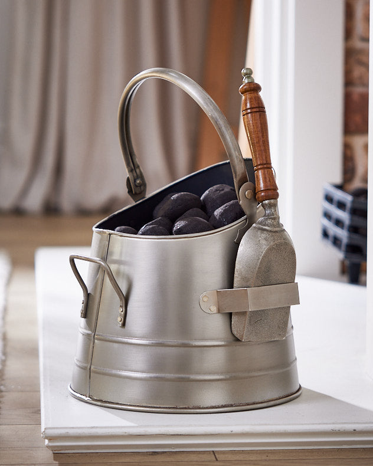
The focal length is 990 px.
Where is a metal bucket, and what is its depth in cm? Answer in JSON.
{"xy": [166, 307], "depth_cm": 130.3}
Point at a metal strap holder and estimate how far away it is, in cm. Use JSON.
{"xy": [256, 308], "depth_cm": 129.0}
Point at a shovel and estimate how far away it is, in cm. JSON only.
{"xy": [264, 238], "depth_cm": 128.3}
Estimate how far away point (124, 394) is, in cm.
132.7
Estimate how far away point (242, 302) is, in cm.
129.0
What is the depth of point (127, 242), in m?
1.33
